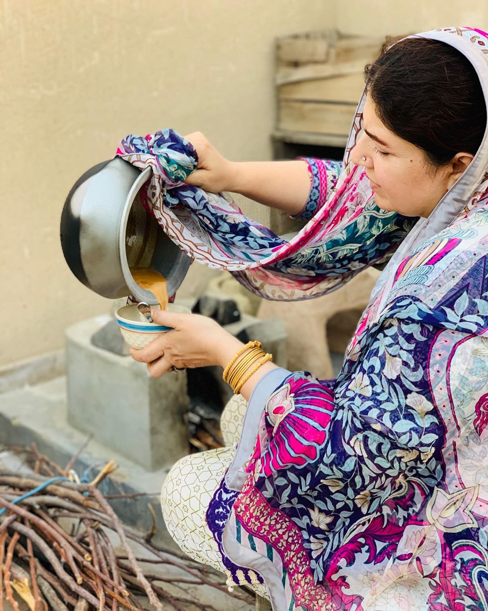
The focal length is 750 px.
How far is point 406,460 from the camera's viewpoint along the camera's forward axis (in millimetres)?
1349

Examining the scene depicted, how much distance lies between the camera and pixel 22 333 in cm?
345

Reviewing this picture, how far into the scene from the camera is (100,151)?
3.48m

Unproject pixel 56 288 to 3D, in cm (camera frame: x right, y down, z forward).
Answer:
(-87, -8, 351)

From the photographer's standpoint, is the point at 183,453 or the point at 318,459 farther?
the point at 183,453

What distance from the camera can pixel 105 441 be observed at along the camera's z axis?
9.93 ft

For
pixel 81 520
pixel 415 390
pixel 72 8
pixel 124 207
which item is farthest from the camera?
pixel 72 8

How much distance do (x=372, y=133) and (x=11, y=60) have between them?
6.71 feet

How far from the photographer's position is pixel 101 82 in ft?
11.1

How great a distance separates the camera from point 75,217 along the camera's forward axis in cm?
163

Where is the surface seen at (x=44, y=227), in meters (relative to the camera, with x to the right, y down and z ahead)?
(-0.89, -0.35, 3.37)

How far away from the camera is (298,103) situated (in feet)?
13.8

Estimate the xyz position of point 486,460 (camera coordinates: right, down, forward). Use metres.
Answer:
(0.45, 0.28, 1.38)

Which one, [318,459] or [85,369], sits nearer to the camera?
[318,459]

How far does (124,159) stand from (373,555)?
0.99m

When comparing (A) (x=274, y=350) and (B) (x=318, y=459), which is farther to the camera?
(A) (x=274, y=350)

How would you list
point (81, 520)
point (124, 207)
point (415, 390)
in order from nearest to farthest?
point (415, 390) < point (124, 207) < point (81, 520)

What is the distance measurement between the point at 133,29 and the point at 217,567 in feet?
8.48

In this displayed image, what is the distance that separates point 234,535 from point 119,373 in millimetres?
1395

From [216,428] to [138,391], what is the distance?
0.45 m

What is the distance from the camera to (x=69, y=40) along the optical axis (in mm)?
3203

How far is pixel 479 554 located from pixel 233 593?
1137 mm

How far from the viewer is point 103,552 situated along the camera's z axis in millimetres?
2268
